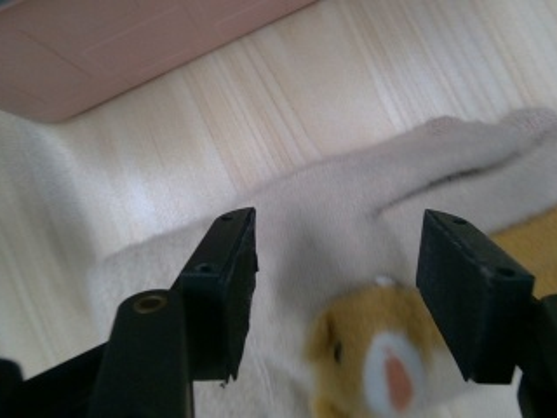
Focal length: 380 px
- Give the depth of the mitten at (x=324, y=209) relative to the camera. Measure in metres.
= 0.134
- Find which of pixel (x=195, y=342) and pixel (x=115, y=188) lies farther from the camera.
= pixel (x=115, y=188)
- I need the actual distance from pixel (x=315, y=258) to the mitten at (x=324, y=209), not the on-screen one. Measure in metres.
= 0.018
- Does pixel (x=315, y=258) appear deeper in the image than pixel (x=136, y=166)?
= no
